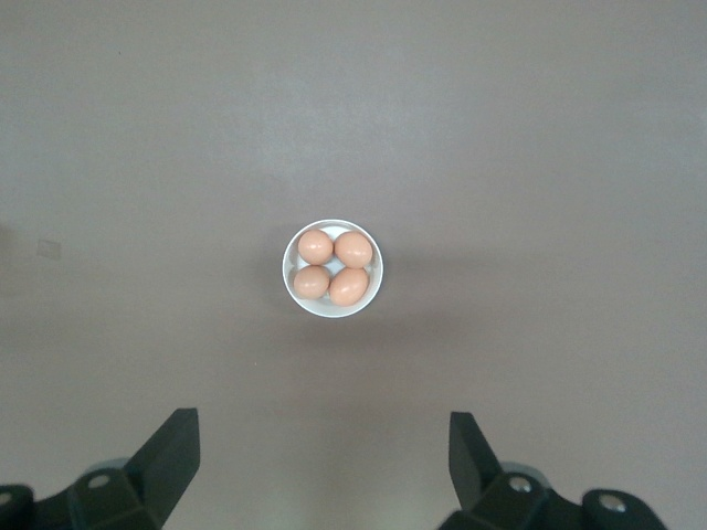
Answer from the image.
The depth at the spot at <616, 116> is 522 millimeters.
The depth at the spot at <556, 285> is 562 millimeters.
From where the picture was taken, the spot at <159, 394> is about 585 millimeters away.
The spot at <185, 384> sits 583 millimeters from the camera.
